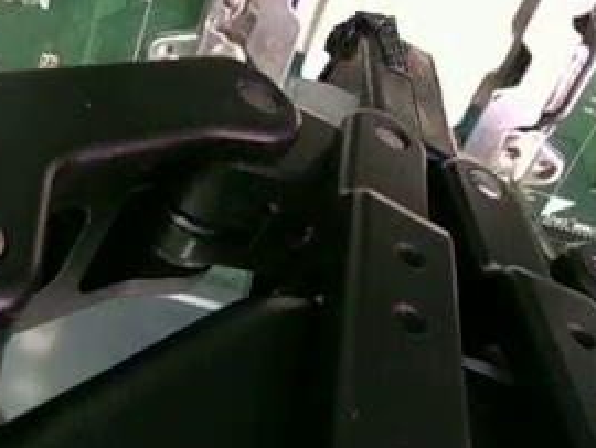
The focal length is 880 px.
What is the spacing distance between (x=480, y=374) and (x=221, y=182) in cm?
3.9

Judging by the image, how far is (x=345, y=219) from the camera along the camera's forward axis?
9.9cm

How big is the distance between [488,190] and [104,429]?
75 millimetres

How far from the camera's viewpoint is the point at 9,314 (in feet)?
0.243

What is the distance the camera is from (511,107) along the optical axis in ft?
0.625

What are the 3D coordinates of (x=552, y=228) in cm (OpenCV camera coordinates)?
(6.6, 0.1, 22.7)

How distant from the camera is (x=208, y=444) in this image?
73 mm

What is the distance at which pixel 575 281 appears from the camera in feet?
0.393

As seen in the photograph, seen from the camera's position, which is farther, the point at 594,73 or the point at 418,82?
the point at 594,73

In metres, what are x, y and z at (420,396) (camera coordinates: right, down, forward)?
(0.011, 0.015, 0.077)

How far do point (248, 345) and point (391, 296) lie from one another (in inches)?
0.58

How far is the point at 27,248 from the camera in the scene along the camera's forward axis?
0.253 ft

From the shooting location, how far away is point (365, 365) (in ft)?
0.252

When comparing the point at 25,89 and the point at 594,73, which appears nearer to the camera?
the point at 25,89

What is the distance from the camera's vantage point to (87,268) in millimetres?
105

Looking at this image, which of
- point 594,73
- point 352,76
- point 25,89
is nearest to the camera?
point 25,89

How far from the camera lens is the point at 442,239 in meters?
0.103

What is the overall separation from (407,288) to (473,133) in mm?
112

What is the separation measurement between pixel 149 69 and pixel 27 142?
0.025 metres

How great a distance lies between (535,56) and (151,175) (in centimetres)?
10.8

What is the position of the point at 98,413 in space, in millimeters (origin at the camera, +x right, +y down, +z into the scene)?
(-16, 15, 71)

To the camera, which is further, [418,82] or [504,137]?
[504,137]

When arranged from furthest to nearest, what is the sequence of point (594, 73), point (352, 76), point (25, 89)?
point (594, 73)
point (352, 76)
point (25, 89)
